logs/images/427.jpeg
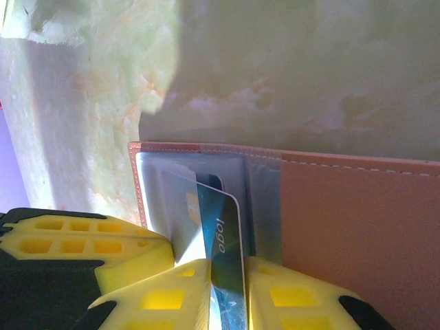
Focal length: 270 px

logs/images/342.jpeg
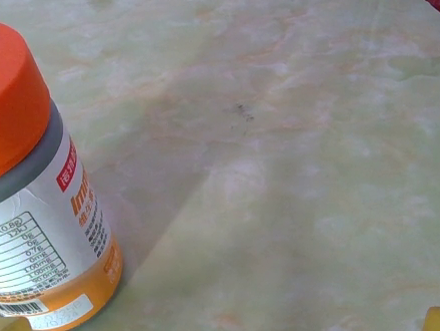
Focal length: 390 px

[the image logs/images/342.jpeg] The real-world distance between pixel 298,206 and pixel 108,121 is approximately 12.8 cm.
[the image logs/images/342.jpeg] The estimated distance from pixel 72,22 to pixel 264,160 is 22.2 cm.
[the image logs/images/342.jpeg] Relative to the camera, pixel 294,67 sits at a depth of 27.4 cm.
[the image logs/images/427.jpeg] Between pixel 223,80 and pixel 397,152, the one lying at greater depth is pixel 223,80.
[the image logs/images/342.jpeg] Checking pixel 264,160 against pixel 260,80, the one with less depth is pixel 264,160.
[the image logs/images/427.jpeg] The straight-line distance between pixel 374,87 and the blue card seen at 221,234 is 6.0 cm.
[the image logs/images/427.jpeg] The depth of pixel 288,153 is 8.5 cm.
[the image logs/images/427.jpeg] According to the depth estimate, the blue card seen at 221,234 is 8.6 cm from the camera.
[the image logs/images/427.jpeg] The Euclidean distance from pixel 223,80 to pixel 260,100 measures 1.8 cm.
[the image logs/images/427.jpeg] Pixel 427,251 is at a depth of 6.4 cm.
